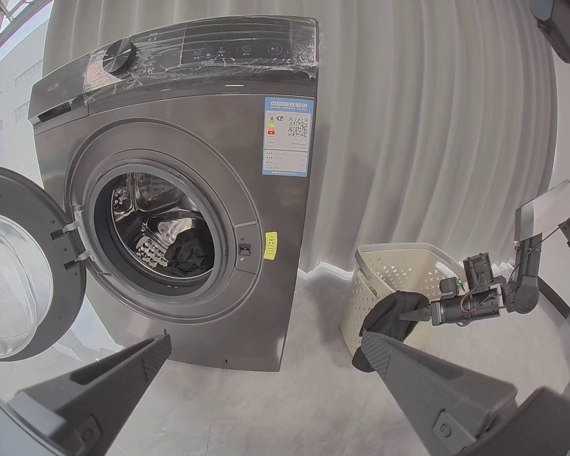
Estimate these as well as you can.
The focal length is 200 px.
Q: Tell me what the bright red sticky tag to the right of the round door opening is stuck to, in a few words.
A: The tag is yellow, on the machine's front
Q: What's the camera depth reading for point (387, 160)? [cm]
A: 84.1 centimeters.
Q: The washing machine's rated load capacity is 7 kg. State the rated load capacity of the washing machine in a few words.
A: 7 kg
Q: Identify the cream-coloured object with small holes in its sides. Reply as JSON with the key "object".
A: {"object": "basket"}
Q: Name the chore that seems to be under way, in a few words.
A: Moving laundry with a robot
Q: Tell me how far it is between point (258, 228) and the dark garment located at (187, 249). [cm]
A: 29.0 centimeters.
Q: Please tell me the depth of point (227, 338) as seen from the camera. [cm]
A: 45.7 centimeters.
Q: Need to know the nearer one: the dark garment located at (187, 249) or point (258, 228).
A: Point (258, 228).
